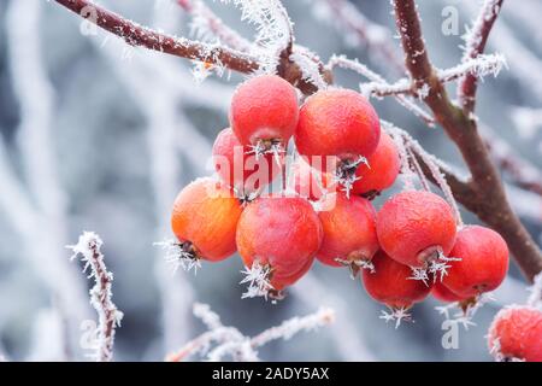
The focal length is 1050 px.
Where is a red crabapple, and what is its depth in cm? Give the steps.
Pixel: (339, 129)
Edge pixels: (312, 95), (361, 161)
Span in the image = √((361 − 312)² + (161 − 95)²) = 82 px
Physical span ≈ 2.1 cm
Distance from the camera = focal length × physical span / span in the image = 1050 × 2.1 / 82 = 26.9 cm
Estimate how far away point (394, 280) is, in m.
0.284
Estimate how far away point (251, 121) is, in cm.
26.4
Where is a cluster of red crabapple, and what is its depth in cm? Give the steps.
Pixel: (329, 205)
Edge pixels: (213, 157), (505, 275)
Span in the image = √((505 − 213)² + (275 − 157)²) = 315 px
Physical span ≈ 8.3 cm
Distance from the camera = focal length × physical span / span in the image = 1050 × 8.3 / 315 = 27.7 cm
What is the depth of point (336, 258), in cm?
27.7
